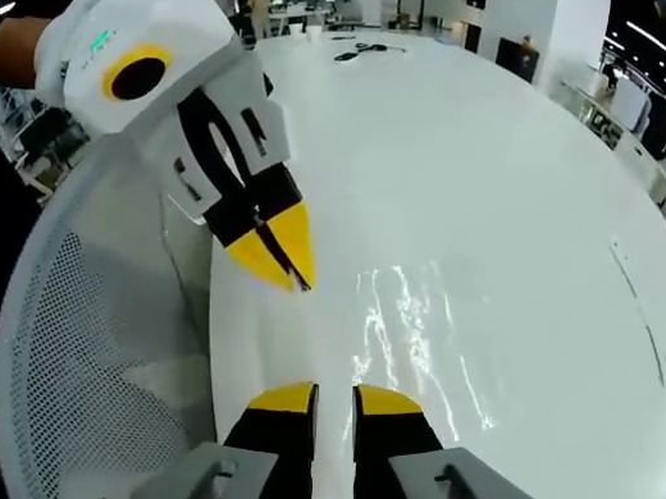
distant one of the spot at x=267, y=401, the spot at x=469, y=59 = The spot at x=469, y=59.
camera-to-spot at x=456, y=265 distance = 10.1 inches.
more distant: the spot at x=254, y=366 or the spot at x=288, y=92 = The spot at x=288, y=92.
dist the spot at x=288, y=92 to the spot at x=267, y=401 = 23.8 inches.
